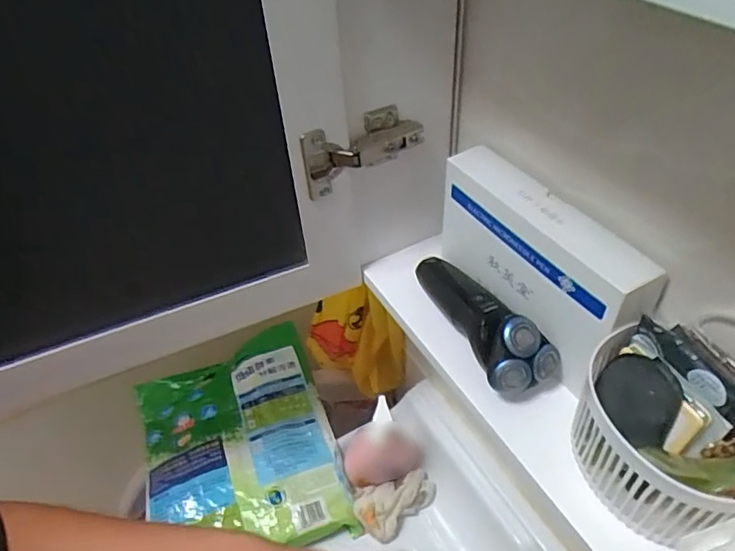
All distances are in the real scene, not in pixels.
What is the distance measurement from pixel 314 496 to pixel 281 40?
0.56 m

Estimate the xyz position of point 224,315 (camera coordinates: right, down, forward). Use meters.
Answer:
(-0.129, 0.036, 0.489)

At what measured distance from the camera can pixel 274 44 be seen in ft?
1.04

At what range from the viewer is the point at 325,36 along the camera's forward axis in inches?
12.85

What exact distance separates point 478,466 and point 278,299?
1.236ft

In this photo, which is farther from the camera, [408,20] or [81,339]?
[81,339]

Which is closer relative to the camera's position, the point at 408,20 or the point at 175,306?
the point at 408,20

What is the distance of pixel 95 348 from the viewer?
0.45 metres

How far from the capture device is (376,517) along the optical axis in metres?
0.68

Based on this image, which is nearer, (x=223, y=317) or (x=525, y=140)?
(x=525, y=140)

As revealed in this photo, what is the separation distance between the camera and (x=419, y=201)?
1.676ft

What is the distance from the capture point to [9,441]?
30.51 inches

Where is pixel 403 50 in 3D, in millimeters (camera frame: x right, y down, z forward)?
(27, -169, 407)

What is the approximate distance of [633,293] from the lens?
0.34 metres

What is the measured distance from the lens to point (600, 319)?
1.184 feet

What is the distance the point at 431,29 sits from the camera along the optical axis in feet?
1.31

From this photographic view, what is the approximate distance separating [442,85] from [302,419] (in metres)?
0.48

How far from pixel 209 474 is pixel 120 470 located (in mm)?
197

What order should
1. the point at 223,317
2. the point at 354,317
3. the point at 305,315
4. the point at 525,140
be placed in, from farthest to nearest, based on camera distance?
the point at 305,315 > the point at 354,317 > the point at 223,317 > the point at 525,140

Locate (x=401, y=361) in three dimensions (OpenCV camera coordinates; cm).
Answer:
(5.3, 13.3, 83.9)

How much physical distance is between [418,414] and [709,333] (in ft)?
1.54

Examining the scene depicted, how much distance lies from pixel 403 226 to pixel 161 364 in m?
0.49

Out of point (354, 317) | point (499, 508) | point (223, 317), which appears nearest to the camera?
point (223, 317)
